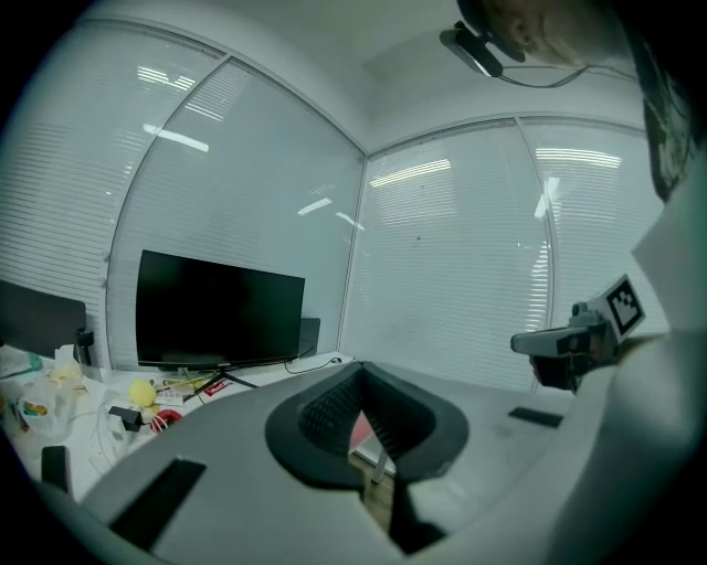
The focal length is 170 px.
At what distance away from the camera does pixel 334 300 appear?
43.69 inches

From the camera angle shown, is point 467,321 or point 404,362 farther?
point 404,362

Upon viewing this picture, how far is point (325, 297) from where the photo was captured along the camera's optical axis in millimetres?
1050

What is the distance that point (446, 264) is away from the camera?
2.605ft

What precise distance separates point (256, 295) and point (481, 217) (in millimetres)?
1086

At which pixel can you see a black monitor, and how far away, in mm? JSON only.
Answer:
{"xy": [220, 309], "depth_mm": 478}

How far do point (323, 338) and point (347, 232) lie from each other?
29.61 inches

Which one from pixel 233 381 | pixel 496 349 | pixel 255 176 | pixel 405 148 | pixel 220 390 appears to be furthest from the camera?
pixel 405 148

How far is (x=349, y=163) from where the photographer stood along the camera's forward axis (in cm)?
112.7

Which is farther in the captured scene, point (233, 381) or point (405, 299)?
point (405, 299)

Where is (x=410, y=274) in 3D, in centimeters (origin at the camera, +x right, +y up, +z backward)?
(30.8, 4.3, -91.2)

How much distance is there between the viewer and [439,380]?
0.72 metres

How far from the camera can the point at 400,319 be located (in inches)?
35.83

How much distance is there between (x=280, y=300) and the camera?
64.4 cm

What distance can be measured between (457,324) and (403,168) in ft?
3.53

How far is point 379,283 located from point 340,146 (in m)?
1.06

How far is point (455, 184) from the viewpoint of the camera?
0.80 meters

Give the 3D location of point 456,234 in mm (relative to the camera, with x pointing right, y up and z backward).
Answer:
(527, 248, -776)
